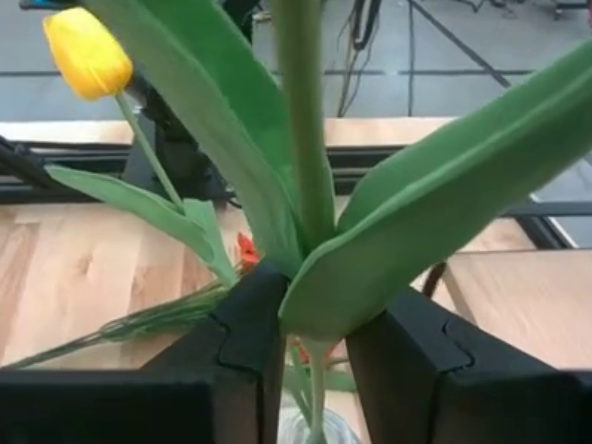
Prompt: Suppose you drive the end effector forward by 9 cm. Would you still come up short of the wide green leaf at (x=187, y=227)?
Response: yep

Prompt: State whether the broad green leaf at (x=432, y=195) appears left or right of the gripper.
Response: right

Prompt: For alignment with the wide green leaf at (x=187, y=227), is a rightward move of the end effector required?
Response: nope

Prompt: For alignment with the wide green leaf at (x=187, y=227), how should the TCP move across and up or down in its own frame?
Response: left: 5.3 cm; down: 5.3 cm

